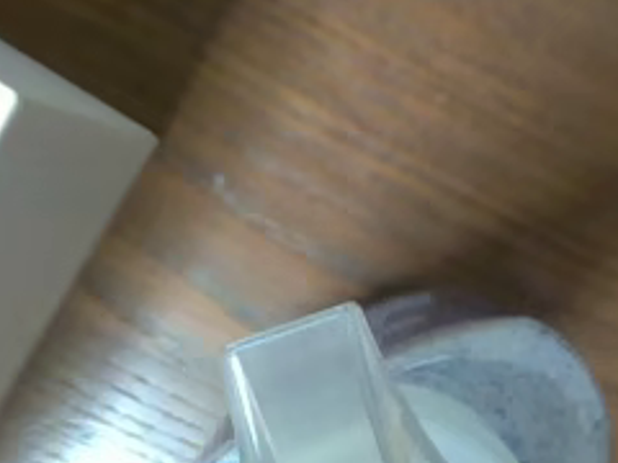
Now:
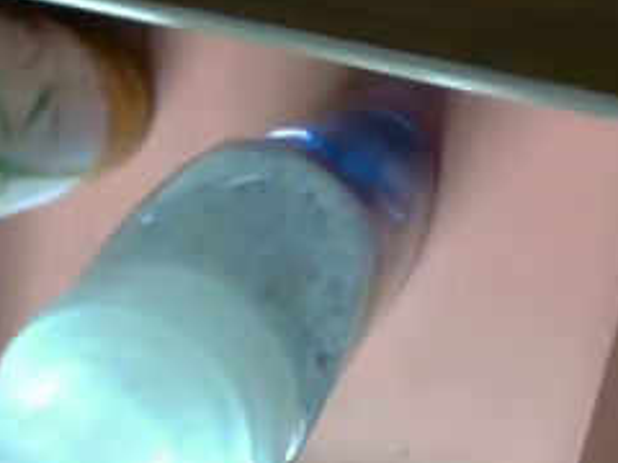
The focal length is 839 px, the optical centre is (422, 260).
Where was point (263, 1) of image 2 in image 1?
out of view
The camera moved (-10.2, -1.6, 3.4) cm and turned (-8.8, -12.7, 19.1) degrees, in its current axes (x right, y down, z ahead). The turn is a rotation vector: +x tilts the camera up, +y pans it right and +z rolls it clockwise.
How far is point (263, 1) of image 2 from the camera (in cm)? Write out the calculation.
Same point in image 1: out of view, so can't triangulate
Depth ≈ 22.4 cm
